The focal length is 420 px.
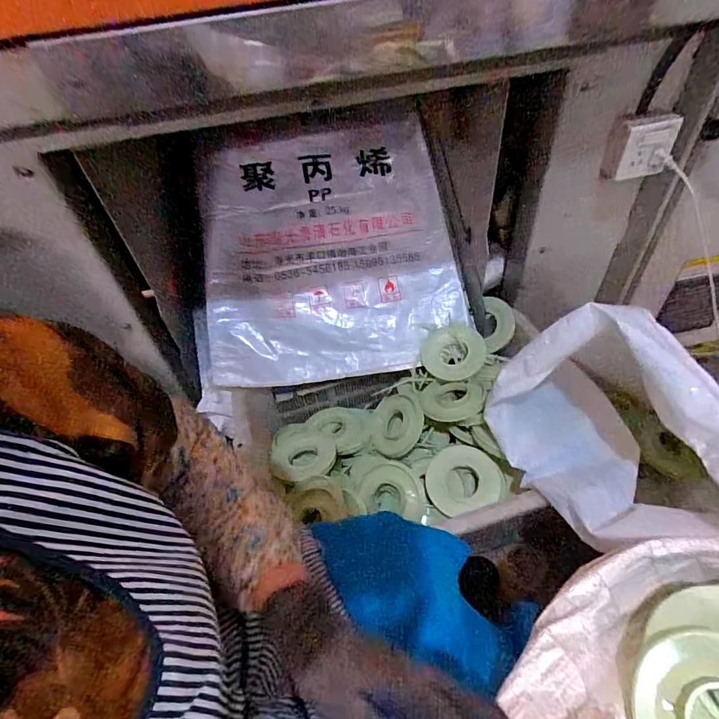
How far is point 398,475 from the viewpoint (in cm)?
76.3

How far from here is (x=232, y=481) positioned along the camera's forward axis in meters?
0.39

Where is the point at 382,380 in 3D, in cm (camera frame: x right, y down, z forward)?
(5.0, 4.6, 93.4)

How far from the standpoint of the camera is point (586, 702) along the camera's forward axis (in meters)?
0.34

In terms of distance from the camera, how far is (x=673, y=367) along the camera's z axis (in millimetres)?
518

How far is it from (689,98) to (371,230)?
0.59 m

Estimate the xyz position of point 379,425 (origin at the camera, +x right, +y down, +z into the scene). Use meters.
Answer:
(0.045, 0.148, 0.951)

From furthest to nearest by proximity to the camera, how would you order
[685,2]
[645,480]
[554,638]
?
[645,480], [685,2], [554,638]

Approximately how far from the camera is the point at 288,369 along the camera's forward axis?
0.89 meters

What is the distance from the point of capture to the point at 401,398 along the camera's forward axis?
92.1 cm

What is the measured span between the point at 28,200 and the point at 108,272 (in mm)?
142

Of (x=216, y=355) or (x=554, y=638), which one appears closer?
(x=554, y=638)

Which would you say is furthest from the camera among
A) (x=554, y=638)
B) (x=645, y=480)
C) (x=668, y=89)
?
(x=645, y=480)

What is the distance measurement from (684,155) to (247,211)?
81.9 cm

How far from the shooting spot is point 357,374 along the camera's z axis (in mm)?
908

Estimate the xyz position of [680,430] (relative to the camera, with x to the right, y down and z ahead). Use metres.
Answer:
(0.393, 0.088, 0.517)

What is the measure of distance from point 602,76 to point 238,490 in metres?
0.69

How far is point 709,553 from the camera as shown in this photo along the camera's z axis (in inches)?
15.64

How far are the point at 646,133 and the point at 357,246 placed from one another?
557mm

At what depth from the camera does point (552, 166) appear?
745 millimetres

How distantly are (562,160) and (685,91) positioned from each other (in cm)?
18.1

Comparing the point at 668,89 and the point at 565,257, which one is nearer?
the point at 668,89
